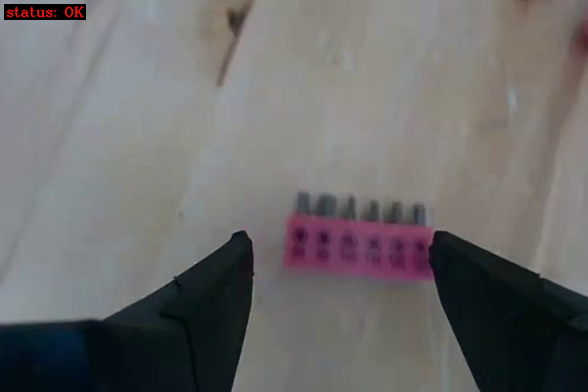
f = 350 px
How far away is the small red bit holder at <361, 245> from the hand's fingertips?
1.4 cm

